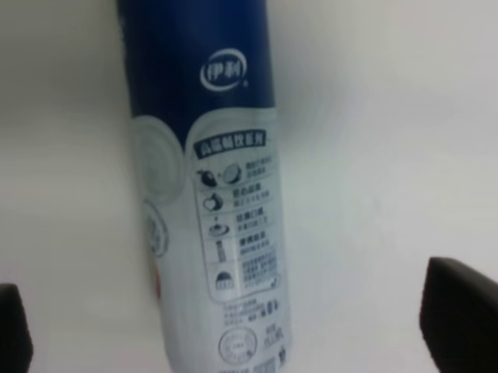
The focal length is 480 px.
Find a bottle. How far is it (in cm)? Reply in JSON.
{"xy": [198, 54], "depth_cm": 12.7}
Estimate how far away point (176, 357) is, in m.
0.165
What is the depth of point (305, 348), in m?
0.213
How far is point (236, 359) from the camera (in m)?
0.157
